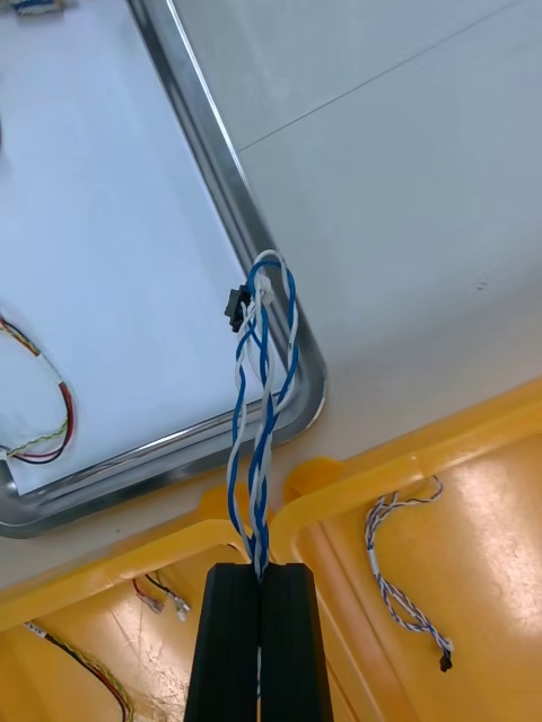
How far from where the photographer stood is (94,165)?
277mm

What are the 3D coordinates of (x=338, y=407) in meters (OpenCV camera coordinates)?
(0.051, 0.031, 0.295)

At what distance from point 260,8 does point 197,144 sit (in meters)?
0.085

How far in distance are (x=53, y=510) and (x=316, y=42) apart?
1.105 feet

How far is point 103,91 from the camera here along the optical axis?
26.9 centimetres

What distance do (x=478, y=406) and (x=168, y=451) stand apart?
0.202 m

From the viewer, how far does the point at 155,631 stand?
332 millimetres

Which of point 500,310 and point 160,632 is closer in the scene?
point 500,310

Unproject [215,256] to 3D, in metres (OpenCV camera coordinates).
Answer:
(-0.029, -0.066, 0.281)

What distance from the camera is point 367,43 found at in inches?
10.04

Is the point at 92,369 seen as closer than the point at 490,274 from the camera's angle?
No

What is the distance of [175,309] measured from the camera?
28.9 cm

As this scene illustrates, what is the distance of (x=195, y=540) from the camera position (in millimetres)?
245

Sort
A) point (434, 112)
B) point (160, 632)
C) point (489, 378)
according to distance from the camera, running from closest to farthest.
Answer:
point (434, 112)
point (489, 378)
point (160, 632)

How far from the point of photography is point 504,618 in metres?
0.308

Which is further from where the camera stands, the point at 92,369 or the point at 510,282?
the point at 92,369

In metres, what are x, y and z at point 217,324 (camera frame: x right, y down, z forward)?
(-0.028, -0.024, 0.289)

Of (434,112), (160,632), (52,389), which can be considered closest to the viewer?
(434,112)

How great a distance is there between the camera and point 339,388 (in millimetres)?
292

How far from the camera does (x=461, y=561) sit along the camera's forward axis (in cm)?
30.4

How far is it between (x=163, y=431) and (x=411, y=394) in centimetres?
16.7

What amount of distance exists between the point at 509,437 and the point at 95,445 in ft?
0.841

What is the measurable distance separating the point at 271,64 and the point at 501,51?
13.1 cm
